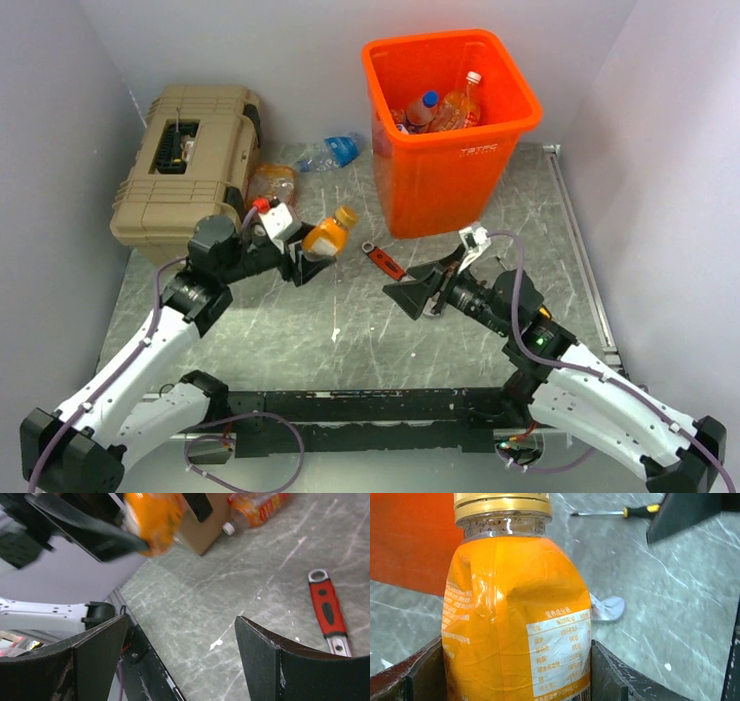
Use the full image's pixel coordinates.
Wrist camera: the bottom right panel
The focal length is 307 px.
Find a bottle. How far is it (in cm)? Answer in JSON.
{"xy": [514, 635], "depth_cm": 10.7}
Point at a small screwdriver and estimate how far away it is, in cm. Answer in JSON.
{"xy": [637, 512], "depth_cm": 57.1}
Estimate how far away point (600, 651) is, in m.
0.12
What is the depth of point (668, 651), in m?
0.43
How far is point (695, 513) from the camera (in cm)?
24.7
